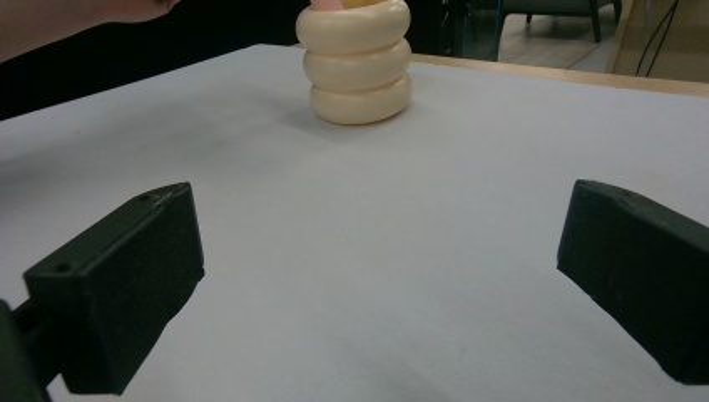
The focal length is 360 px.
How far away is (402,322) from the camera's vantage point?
0.164 m

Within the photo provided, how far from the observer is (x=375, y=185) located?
0.849ft

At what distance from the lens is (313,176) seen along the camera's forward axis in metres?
0.278

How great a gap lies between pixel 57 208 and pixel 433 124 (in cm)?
31.7

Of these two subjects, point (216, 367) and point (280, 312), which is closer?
point (216, 367)

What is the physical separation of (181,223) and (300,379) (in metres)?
0.097

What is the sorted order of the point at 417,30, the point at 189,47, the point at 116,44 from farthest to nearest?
the point at 417,30
the point at 189,47
the point at 116,44

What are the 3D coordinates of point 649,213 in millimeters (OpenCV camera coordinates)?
(57, 2, 69)

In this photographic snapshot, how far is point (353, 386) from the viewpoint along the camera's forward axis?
0.469ft

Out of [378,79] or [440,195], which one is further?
[378,79]

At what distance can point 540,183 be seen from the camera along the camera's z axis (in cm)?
23.6

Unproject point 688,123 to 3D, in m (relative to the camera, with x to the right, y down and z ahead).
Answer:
(0.254, -0.059, 0.274)

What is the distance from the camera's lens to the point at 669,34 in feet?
3.739

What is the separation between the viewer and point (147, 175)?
0.313 m

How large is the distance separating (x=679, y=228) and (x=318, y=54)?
30.1cm

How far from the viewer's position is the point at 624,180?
0.748 feet

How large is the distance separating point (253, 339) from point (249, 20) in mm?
882
